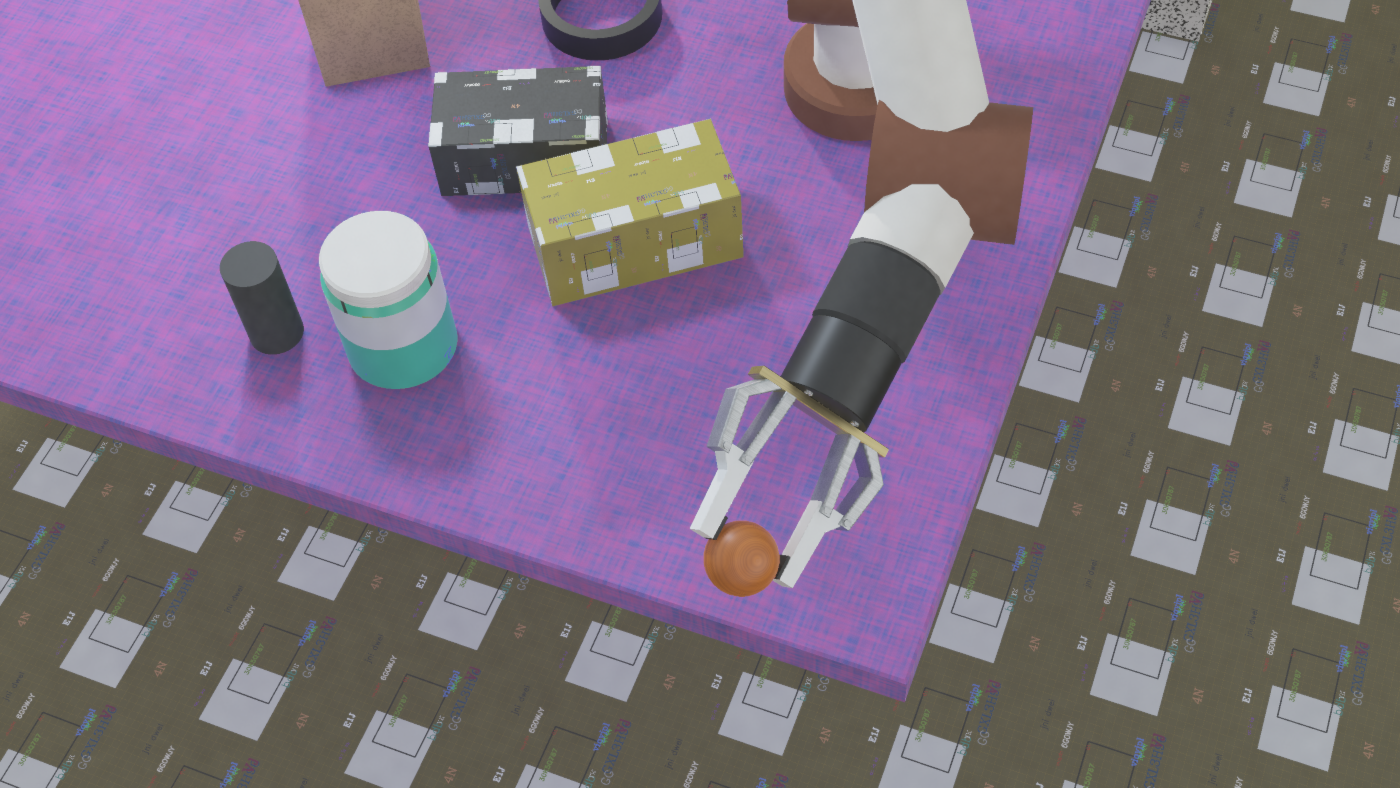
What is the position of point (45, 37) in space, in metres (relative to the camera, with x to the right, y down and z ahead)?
(-0.518, -0.282, 1.434)

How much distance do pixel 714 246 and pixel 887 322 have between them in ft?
0.86

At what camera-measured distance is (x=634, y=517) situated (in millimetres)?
1170

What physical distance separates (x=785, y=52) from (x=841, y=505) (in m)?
0.43

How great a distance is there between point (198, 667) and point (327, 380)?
88.6 cm

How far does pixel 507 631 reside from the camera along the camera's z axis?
6.623 ft

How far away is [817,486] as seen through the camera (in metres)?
1.04

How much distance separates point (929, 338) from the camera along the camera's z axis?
1236 millimetres

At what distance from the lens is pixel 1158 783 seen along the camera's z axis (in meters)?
1.89

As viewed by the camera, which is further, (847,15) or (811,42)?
(811,42)

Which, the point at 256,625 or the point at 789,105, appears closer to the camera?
the point at 789,105

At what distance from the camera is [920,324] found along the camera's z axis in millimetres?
1042

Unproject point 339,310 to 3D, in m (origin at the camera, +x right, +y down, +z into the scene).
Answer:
(-0.231, -0.054, 1.164)

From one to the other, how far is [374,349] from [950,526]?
0.39m

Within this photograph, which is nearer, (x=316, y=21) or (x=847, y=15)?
(x=847, y=15)

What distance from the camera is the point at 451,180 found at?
1.31 meters

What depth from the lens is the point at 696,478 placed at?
3.883 ft
